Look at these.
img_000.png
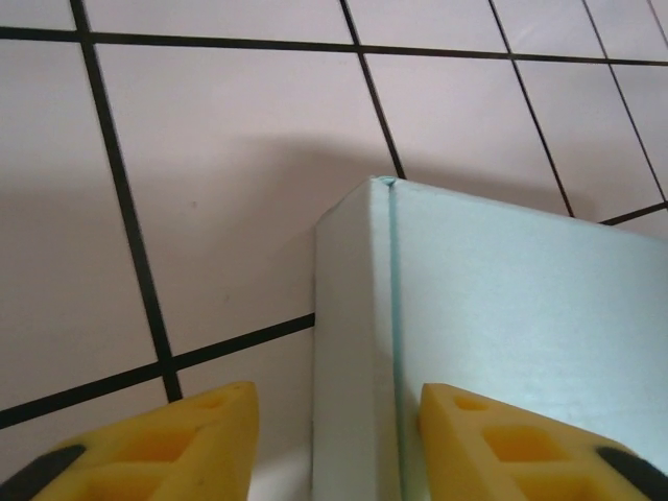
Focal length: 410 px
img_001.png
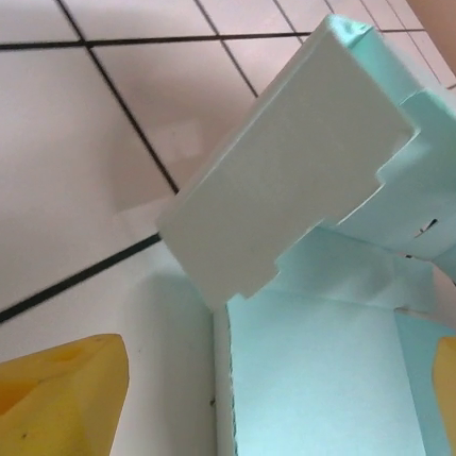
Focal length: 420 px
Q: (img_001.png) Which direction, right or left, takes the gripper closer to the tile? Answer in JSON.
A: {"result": "left"}
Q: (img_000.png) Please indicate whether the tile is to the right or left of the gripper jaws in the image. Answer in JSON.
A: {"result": "left"}
